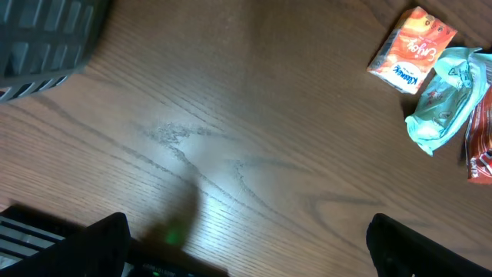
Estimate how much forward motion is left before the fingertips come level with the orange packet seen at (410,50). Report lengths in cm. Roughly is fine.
20 cm
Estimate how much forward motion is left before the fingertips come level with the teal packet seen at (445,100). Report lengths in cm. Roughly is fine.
20 cm
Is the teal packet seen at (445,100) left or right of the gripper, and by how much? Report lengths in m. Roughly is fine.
Right: 0.22 m
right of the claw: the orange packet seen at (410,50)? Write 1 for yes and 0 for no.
1
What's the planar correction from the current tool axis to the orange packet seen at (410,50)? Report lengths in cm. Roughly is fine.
Right: 17 cm and up: 4 cm
